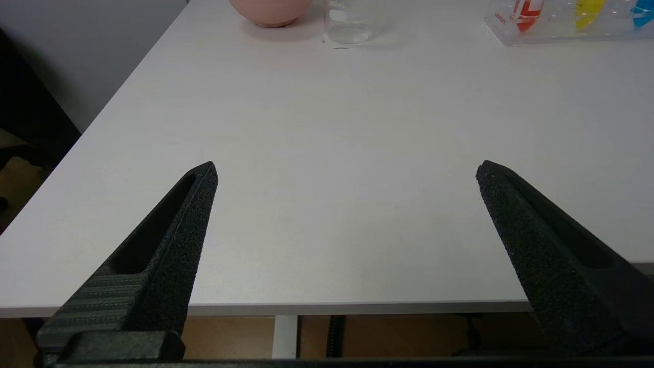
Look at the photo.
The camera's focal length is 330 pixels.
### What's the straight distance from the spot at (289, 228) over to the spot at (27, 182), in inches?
They're about 60.4in apart.

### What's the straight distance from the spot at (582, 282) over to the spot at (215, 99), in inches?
They're about 14.7in apart.

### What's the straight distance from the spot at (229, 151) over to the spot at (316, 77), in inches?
They're about 5.8in apart.

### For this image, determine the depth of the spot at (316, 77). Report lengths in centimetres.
39.4cm, roughly.

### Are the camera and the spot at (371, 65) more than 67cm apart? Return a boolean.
False

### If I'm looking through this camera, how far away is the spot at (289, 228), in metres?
The spot at (289, 228) sits about 0.253m away.

